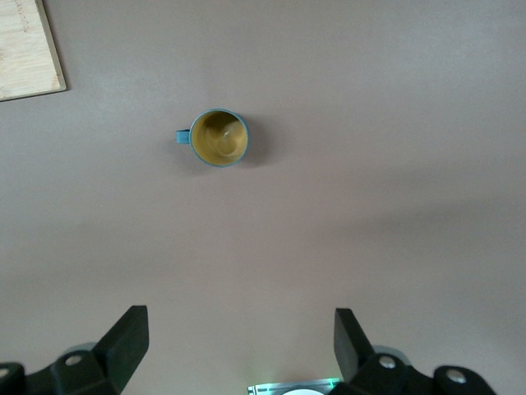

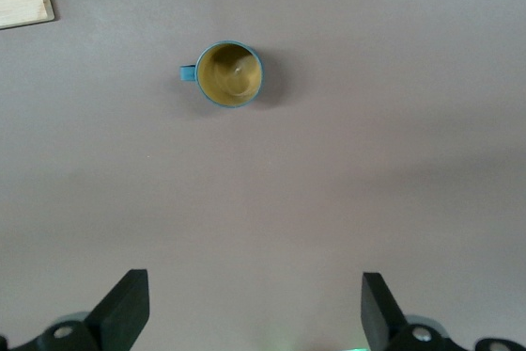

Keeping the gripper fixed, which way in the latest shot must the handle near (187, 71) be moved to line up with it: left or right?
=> right
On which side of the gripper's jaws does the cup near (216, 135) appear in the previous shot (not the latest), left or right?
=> left
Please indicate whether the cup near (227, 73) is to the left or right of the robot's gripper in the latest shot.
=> left
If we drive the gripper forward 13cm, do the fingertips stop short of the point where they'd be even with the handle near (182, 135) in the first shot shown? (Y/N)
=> Y
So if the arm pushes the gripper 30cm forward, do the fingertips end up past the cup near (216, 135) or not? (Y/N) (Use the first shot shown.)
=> N
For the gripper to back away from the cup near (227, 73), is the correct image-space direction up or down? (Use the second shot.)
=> down
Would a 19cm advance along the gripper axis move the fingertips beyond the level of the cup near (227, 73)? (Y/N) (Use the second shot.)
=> N
